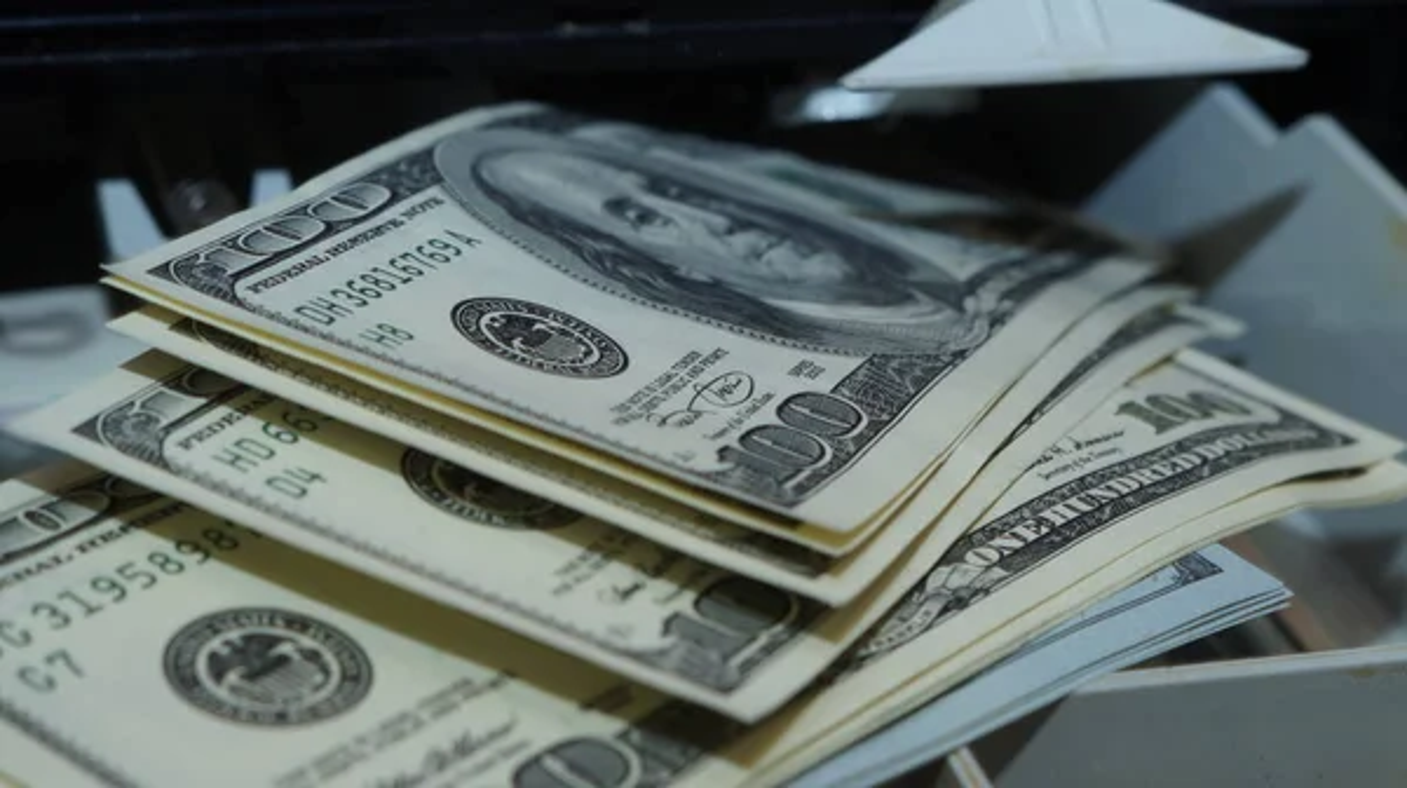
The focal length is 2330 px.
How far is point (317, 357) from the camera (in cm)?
20.4
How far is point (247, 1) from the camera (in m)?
0.234
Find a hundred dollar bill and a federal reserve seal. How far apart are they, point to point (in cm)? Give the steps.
Hundred dollar bill: at (639, 505), depth: about 19.8 cm
Federal reserve seal: at (266, 667), depth: about 19.7 cm
Offset across the image: about 3.4 cm
Depth offset = 19.8 - 19.7 = 0.1 cm
Distance = sqrt(offset across the image^2 + depth offset^2) = sqrt(3.4^2 + 0.1^2) = 3.4 cm
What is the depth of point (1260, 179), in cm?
27.2
